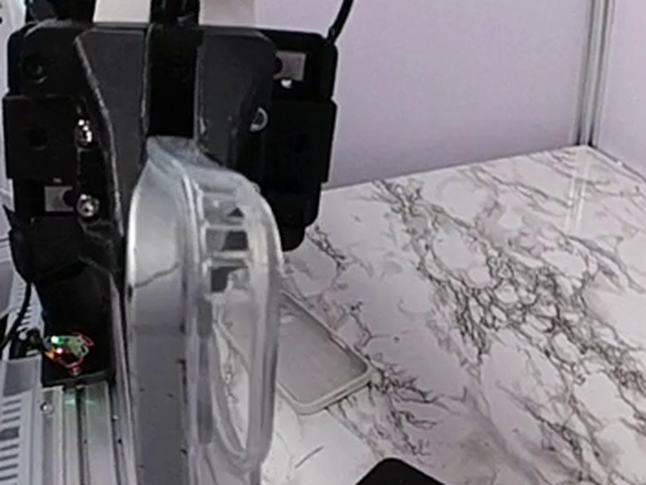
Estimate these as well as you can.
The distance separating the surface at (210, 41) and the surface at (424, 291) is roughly 49.0 centimeters.
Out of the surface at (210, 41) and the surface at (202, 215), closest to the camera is the surface at (202, 215).
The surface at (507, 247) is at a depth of 68.4 centimeters.
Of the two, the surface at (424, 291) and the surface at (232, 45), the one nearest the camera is the surface at (232, 45).
